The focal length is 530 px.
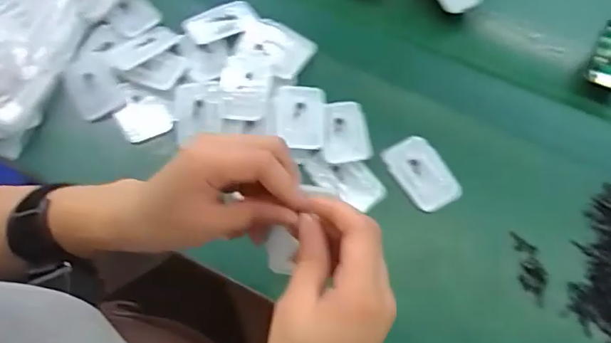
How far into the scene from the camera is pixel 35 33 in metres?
0.498

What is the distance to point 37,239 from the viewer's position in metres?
0.362

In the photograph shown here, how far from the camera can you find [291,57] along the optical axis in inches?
20.56

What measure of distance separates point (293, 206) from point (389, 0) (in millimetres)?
341

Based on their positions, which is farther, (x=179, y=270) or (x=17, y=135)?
(x=179, y=270)

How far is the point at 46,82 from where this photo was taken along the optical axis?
1.623ft

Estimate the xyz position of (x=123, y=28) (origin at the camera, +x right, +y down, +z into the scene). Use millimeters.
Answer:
(-186, -147, 542)

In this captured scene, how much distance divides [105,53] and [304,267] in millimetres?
336

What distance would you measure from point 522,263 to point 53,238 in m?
0.365

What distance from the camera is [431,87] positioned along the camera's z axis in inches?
21.66

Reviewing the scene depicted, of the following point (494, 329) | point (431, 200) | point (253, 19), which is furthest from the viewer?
point (253, 19)

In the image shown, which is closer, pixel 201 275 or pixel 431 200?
pixel 431 200

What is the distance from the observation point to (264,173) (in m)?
0.318

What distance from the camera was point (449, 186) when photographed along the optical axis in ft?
1.576

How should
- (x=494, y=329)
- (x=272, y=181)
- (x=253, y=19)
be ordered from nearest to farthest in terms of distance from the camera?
(x=272, y=181) < (x=494, y=329) < (x=253, y=19)

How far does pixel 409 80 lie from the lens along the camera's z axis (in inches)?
22.01

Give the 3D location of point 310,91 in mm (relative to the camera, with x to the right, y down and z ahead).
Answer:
(5, -77, 508)

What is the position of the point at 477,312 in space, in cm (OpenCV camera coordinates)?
(14.0, 11.4, 43.2)

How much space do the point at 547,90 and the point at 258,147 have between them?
1.135ft

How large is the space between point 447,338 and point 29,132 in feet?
1.333

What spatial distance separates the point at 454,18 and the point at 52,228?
430mm

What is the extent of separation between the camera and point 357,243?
28.5 centimetres

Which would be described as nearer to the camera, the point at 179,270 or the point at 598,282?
the point at 598,282
